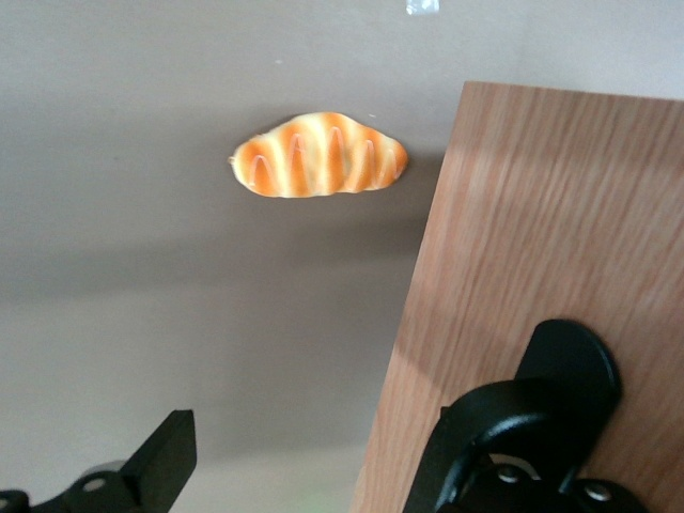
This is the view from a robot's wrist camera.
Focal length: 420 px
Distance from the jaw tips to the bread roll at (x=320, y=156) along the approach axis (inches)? Around 6.1 inches to go.
